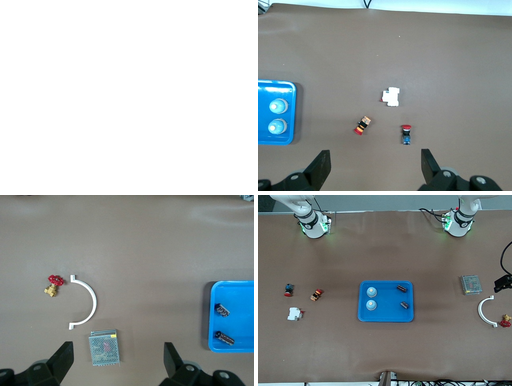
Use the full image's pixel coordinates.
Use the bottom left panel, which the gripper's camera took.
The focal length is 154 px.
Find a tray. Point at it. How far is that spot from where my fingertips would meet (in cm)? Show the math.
Where the fingertips would meet: pixel (118, 350), depth ≈ 16.4 cm
Tray: pixel (211, 314), depth ≈ 54.8 cm
Forward = object depth - fingertip depth = 54.8 - 16.4 = 38.4 cm
Right of the fingertips ≈ 30.8 cm
Down from the fingertips ≈ 1.9 cm
Total distance = sqrt(forward^2 + right^2 + down^2) = sqrt(38.4^2 + 30.8^2 + 1.9^2) = 49.3 cm
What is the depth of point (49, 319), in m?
0.575
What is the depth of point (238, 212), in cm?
54.5
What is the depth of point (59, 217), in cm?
54.0
